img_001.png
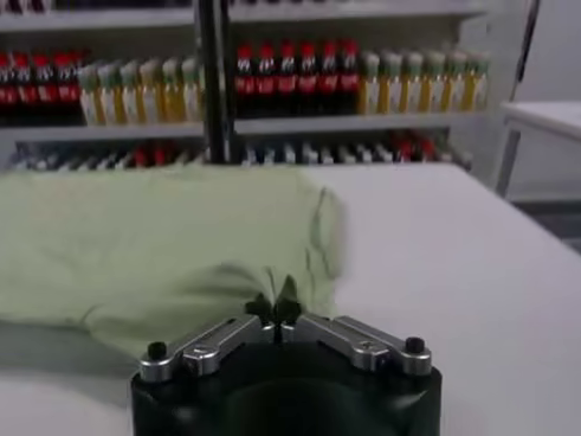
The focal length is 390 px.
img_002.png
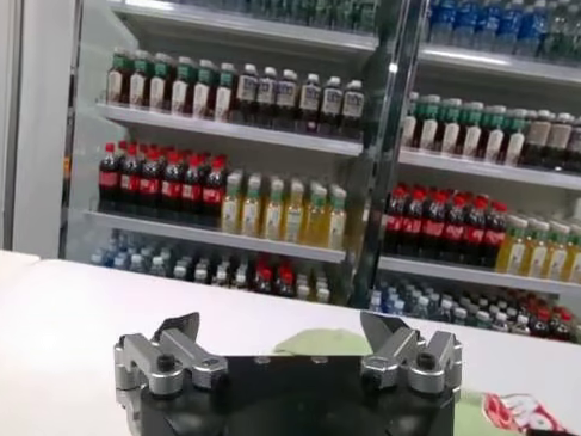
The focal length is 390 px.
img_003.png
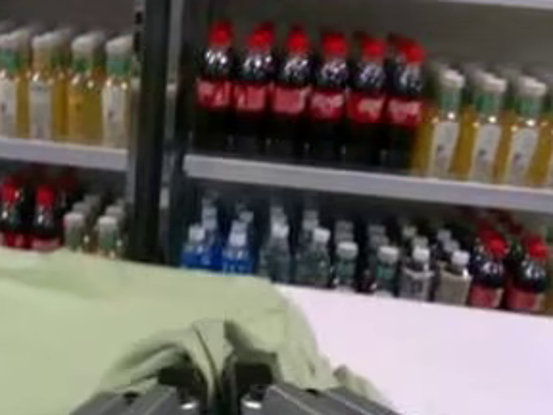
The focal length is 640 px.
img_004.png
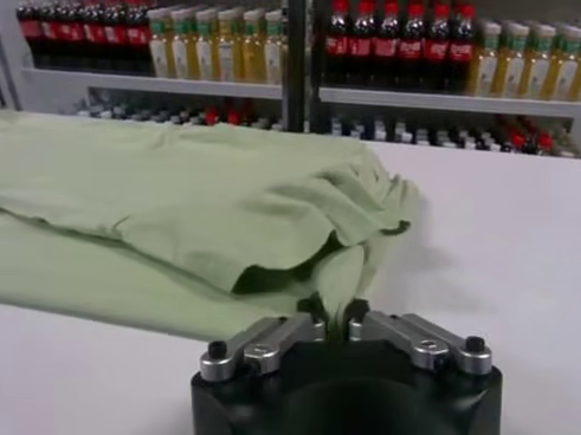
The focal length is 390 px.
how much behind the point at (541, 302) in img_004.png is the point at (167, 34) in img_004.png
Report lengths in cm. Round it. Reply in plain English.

The point at (167, 34) in img_004.png is farther by 100 cm.

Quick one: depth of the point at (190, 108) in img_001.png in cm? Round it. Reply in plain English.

134 cm or so.

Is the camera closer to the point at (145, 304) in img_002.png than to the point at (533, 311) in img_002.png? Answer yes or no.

Yes.

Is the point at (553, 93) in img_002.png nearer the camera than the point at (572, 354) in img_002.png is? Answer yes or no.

No.

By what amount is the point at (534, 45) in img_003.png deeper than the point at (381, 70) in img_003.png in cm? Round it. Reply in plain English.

It's 31 cm deeper.

